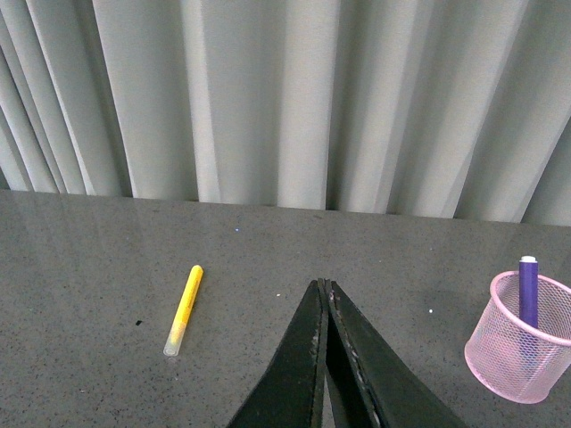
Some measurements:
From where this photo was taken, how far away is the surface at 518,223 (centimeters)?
65.2 centimeters
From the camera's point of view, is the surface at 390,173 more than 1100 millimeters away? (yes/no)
No
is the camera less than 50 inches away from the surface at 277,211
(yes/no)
Yes
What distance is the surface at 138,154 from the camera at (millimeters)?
610 millimeters
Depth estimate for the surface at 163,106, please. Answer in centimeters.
58.8 centimeters
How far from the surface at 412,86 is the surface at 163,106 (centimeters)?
39.9 centimeters
